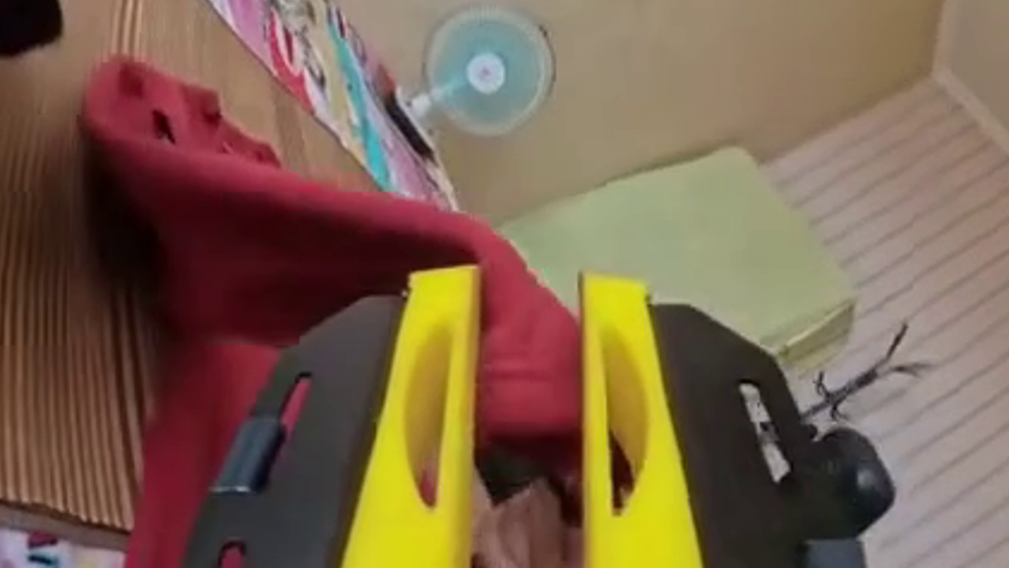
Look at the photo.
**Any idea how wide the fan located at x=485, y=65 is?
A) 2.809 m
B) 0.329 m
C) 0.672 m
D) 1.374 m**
B

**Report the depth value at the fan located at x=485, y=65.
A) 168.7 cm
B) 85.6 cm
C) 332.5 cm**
A

